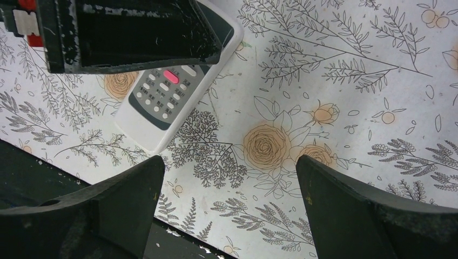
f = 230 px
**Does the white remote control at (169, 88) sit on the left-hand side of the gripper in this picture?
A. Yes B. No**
A

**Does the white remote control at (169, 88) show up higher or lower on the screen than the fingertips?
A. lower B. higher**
B

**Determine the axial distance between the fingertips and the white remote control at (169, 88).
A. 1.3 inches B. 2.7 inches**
B

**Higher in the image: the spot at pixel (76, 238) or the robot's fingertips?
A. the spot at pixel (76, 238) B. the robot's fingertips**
B

